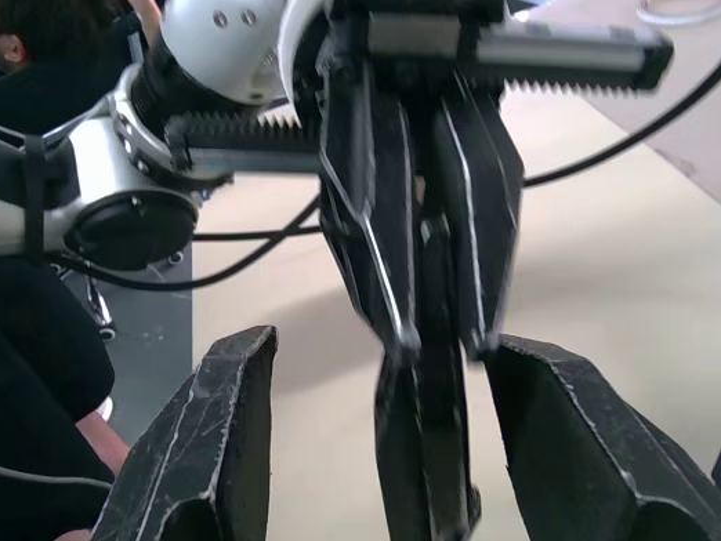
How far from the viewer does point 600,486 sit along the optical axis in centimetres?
6.3

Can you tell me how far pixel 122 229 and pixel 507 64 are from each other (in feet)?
0.694

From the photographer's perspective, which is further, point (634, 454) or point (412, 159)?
point (412, 159)

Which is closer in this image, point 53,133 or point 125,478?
point 125,478

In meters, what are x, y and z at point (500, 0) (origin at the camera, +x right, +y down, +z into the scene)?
(0.028, -0.054, 0.109)

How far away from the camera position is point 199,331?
414mm

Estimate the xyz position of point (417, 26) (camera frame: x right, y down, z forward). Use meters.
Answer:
(0.011, -0.048, 0.107)

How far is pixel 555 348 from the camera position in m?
0.083

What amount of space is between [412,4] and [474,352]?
68mm

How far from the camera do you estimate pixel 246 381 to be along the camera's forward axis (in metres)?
0.074

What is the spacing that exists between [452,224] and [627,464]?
0.045 metres

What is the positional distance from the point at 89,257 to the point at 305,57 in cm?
19.6

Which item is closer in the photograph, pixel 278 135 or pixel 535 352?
pixel 535 352

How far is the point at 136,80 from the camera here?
9.67 inches

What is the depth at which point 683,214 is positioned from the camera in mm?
365

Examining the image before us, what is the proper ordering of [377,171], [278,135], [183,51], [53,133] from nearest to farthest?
[377,171], [278,135], [183,51], [53,133]

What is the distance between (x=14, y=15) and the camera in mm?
918

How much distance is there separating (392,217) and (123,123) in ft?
0.673

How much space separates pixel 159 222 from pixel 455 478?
0.219m

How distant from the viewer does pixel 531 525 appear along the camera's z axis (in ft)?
0.266

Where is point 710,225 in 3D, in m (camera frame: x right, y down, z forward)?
(0.227, -0.029, 0.352)

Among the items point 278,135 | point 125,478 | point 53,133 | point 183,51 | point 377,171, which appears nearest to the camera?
point 125,478

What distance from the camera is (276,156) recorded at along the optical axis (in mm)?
127
